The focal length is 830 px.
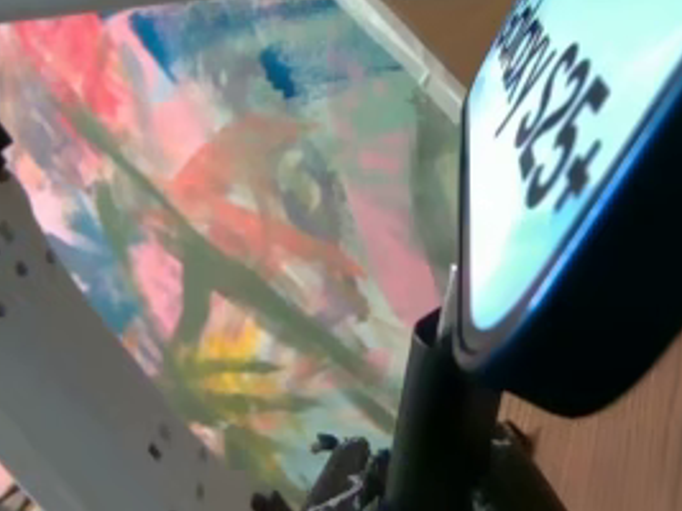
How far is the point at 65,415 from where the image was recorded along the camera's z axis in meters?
0.329

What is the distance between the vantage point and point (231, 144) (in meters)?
1.034

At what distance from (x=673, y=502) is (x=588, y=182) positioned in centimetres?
43.5

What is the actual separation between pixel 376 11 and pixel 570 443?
49.3 centimetres

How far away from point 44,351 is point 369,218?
2.357ft

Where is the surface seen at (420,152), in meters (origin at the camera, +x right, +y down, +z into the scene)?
(0.092, -0.118, 0.933)

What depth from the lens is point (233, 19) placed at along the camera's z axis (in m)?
0.914

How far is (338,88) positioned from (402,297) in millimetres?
304

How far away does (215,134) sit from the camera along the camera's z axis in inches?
40.70

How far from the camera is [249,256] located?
3.789 feet

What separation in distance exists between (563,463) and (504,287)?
1.659 ft

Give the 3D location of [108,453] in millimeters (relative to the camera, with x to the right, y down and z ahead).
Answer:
(-90, 77, 340)

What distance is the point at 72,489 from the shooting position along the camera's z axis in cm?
33.6

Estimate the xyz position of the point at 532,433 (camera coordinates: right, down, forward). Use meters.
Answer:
(0.133, 0.121, 0.570)

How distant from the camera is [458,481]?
0.275 ft

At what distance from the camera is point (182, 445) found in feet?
1.218

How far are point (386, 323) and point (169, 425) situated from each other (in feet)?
2.512

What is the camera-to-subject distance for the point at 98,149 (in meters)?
1.132
